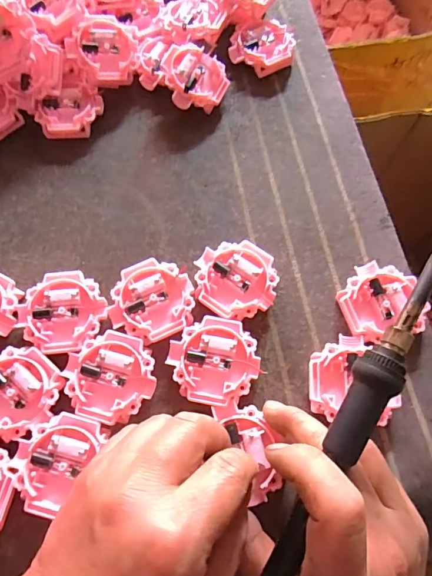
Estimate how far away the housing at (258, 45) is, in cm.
34.6
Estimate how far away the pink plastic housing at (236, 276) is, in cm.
27.2
